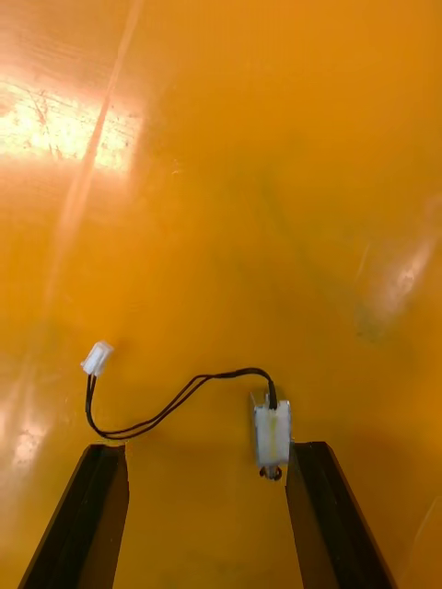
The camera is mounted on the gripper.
length the white connector at (x=96, y=363) please ~0.4in.
Estimate the camera's range to the white connector at (x=96, y=363). ~4.3in.
